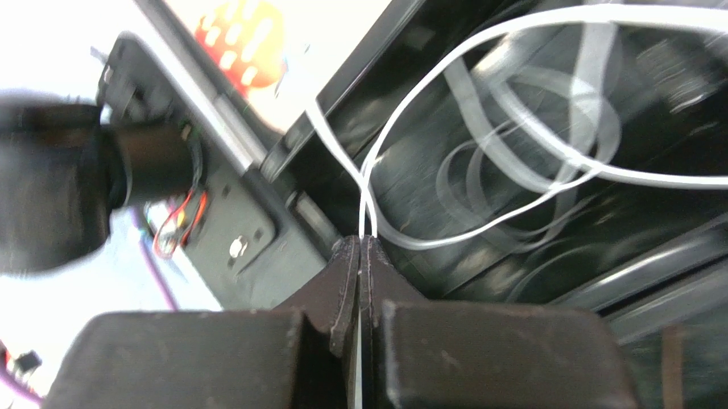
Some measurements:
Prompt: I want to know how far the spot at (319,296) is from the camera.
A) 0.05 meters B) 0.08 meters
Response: B

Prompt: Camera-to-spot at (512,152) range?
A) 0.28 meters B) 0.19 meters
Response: B

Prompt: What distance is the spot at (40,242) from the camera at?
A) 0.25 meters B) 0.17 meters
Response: B

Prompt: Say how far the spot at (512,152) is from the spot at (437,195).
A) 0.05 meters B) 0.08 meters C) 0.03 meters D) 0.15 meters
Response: A

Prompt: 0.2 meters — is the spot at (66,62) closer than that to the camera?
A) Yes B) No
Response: B

